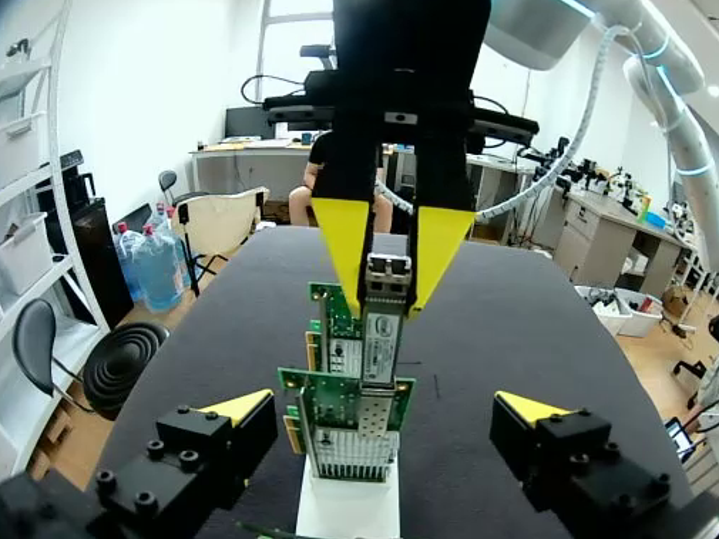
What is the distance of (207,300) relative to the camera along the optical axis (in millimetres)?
416

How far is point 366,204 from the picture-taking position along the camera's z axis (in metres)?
0.136

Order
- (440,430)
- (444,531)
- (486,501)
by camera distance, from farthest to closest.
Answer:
1. (440,430)
2. (486,501)
3. (444,531)

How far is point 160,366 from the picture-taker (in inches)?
11.62

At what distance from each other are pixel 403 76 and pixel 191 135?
2948 millimetres

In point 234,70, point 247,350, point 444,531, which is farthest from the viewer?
point 234,70

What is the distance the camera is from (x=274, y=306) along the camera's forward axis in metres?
0.416

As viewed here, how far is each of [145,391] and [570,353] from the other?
0.560 meters

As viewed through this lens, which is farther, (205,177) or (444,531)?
(205,177)

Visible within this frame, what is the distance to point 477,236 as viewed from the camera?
280.2 centimetres

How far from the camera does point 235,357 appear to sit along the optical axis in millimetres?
325

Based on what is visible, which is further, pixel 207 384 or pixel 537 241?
pixel 537 241

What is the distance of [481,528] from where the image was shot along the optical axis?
0.161 meters

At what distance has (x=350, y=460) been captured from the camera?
0.169 metres

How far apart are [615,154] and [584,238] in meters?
1.677

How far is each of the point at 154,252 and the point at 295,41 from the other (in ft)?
8.333

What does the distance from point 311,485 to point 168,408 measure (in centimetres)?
17.6

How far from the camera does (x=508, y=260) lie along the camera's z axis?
1.909 feet

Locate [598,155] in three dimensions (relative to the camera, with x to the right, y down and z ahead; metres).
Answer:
(2.389, -1.220, 2.162)

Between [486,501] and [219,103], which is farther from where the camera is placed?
[219,103]

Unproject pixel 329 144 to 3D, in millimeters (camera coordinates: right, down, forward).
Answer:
(-16, -63, 142)

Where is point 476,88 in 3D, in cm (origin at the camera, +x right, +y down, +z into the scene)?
(108.9, -178.6, 237.2)

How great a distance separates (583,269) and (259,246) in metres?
1.895
